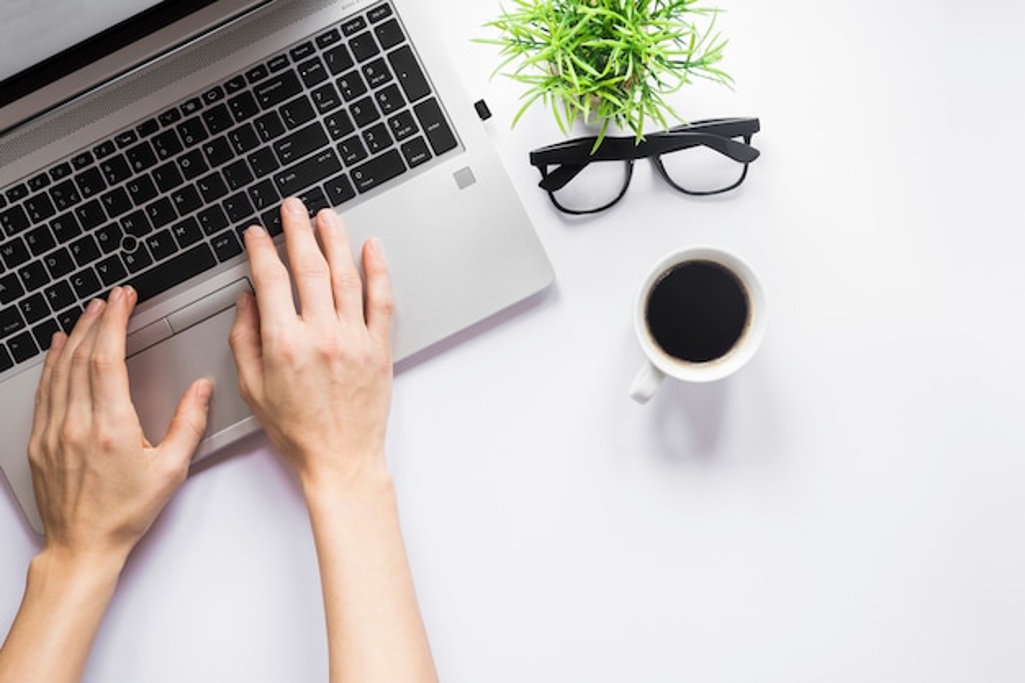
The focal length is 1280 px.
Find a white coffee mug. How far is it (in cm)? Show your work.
Position in the image: (696, 318)
Opposite edges: (637, 400), (740, 259)
Size in pixels = √((740 − 637)² + (400 − 259)²) = 175 px
True size ≈ 11.2 cm
Distance from the camera = focal length × true size / size in pixels = 1280 × 11.2 / 175 = 81.9 cm
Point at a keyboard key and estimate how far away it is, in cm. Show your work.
Position in the image: (174, 272)
Opposite edges: (136, 290), (212, 253)
Size in pixels = √((212 − 136)² + (290 − 253)²) = 85 px
True size ≈ 5.5 cm
Distance from the camera = focal length × true size / size in pixels = 1280 × 5.5 / 85 = 82.8 cm
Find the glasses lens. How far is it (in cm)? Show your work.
Position in the image: (703, 171)
Opposite edges: (662, 166), (742, 174)
Size in pixels = √((742 − 662)² + (174 − 166)²) = 80 px
True size ≈ 5.5 cm
Distance from the camera = focal length × true size / size in pixels = 1280 × 5.5 / 80 = 88.0 cm
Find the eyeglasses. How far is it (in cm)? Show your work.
Position in the image: (668, 153)
Opposite edges: (541, 179), (757, 149)
Size in pixels = √((757 − 541)² + (179 − 149)²) = 218 px
True size ≈ 14.9 cm
Distance from the camera = focal length × true size / size in pixels = 1280 × 14.9 / 218 = 87.5 cm
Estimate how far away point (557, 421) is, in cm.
87.4
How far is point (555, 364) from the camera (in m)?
0.874
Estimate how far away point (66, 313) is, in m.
0.851
